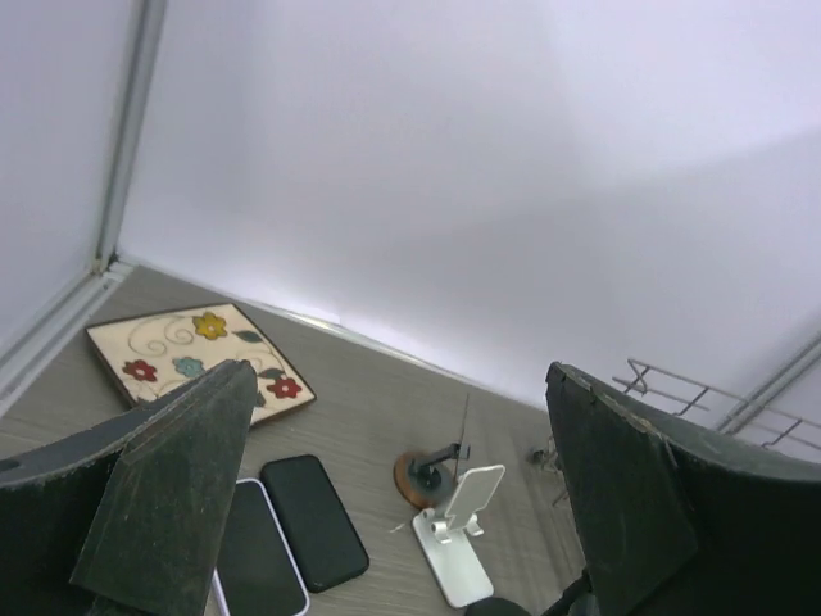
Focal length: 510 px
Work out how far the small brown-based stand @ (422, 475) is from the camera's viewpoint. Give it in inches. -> It's 25.7 in away.
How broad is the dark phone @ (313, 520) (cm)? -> That'd be about 7.1 cm.
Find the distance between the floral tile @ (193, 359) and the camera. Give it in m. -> Close to 0.635 m.
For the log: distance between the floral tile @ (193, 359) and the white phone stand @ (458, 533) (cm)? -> Looks like 39.2 cm.
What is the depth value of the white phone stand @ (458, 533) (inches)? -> I'd estimate 23.7 in.
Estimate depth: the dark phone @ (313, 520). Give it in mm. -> Close to 528 mm.
